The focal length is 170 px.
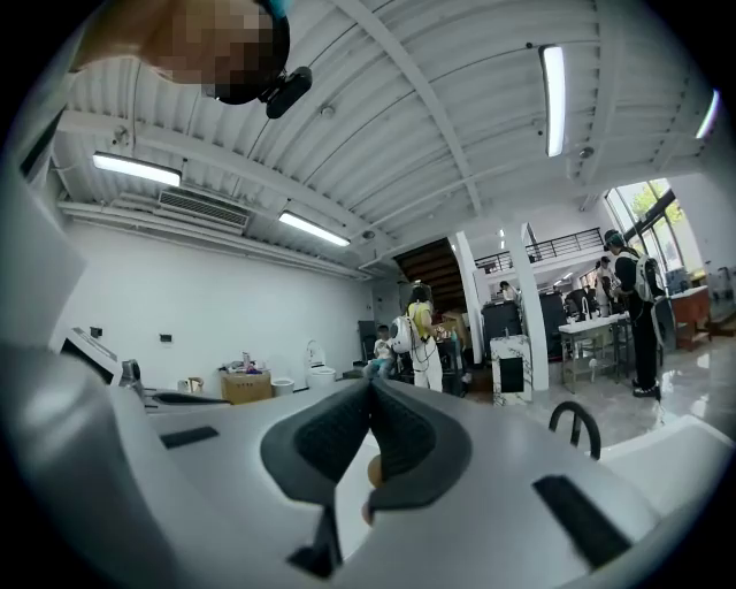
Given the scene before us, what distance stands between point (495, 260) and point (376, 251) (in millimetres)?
6270

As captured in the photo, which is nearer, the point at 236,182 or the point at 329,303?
the point at 236,182

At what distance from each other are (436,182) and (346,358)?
386.7cm

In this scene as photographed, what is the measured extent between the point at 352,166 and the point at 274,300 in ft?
8.315

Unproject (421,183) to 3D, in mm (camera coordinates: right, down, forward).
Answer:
(657, -1496, 2056)

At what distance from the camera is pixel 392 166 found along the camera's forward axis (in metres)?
1.767

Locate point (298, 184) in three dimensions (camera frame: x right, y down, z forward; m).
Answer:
(-0.909, -1.353, 1.830)

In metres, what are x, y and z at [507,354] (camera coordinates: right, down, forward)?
(1.595, 0.711, 1.686)

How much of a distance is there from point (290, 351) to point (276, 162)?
2940 millimetres

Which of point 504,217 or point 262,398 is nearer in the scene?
point 262,398

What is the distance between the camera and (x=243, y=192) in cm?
176.0

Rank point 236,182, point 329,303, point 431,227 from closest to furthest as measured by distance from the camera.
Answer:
point 236,182, point 431,227, point 329,303

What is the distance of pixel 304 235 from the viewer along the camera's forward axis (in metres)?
2.982

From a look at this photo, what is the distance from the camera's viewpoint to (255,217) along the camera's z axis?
7.505 ft

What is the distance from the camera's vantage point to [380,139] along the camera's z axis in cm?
141.7

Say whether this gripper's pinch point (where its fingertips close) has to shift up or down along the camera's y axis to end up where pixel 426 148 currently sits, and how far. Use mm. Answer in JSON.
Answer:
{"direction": "up", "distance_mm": 1655}

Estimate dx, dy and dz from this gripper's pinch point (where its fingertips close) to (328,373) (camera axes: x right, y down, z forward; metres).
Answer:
(-0.778, 1.346, 2.779)

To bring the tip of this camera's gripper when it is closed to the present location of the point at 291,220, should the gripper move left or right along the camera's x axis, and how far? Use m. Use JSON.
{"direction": "left", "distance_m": 1.029}

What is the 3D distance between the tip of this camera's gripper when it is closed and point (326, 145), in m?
2.102

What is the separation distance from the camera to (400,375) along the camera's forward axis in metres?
2.583

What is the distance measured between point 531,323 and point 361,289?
3.954m

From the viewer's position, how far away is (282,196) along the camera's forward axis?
1.995m

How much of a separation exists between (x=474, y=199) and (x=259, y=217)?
127.19 inches

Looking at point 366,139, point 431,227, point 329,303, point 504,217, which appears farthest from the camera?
point 329,303

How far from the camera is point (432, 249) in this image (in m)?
3.559

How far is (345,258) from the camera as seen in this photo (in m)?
4.081
